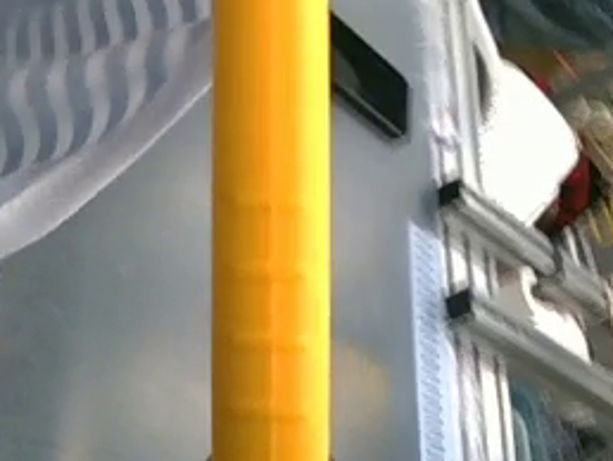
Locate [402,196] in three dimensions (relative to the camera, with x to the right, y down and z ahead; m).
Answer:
(0.079, -0.027, 0.776)

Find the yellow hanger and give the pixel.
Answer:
(269, 122)

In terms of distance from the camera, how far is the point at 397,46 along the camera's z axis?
873mm

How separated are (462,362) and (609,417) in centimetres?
22.8

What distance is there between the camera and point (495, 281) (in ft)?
2.747

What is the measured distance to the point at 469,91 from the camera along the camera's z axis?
0.952 metres

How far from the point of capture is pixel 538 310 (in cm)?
85.5

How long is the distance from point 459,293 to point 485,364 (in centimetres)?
6.9

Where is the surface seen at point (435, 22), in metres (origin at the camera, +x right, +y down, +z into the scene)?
(0.129, -0.205, 0.955)

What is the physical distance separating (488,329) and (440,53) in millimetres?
312

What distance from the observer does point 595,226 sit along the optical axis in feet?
8.511

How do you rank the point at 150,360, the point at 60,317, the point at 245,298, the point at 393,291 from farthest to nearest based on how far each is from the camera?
the point at 393,291, the point at 150,360, the point at 60,317, the point at 245,298

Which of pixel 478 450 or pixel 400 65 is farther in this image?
pixel 400 65

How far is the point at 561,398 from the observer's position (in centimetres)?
85.0

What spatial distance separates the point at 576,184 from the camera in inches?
90.07

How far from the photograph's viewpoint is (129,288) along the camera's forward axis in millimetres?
517

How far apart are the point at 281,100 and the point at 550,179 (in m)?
1.363

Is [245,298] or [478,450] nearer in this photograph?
[245,298]
